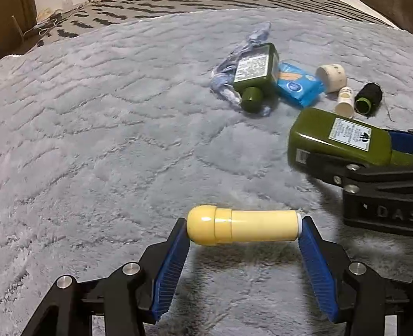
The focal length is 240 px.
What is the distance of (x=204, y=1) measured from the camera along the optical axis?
2.343ft

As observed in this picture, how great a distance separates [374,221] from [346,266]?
0.036m

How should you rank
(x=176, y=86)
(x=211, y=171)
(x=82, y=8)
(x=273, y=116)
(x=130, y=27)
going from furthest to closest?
(x=82, y=8), (x=130, y=27), (x=176, y=86), (x=273, y=116), (x=211, y=171)

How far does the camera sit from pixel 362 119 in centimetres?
21.0

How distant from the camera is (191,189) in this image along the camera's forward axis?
0.566 ft

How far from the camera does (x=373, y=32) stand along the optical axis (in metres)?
0.484

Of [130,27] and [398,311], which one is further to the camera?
[130,27]

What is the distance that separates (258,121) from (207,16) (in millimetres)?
426

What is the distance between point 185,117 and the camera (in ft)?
0.762

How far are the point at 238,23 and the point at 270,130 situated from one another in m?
0.356

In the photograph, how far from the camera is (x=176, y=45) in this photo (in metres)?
0.369

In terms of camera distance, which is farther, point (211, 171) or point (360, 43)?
point (360, 43)

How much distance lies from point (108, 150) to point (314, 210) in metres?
0.177

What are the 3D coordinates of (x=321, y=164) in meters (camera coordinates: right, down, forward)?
(0.076, -0.002, 0.146)

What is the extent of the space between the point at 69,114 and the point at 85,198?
136 millimetres

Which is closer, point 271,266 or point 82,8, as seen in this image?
point 271,266

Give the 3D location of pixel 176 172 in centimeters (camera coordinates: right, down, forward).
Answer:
(-2.3, 0.3, 18.4)

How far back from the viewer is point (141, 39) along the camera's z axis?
412 millimetres

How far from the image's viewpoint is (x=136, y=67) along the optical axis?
1.052 ft

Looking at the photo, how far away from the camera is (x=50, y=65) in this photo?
377 millimetres

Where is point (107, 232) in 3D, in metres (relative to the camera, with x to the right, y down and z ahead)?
(-0.070, 0.044, 0.151)

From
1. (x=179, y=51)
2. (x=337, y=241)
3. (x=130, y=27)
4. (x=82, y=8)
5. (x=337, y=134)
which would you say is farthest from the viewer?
(x=82, y=8)

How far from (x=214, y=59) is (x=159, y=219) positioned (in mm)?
253
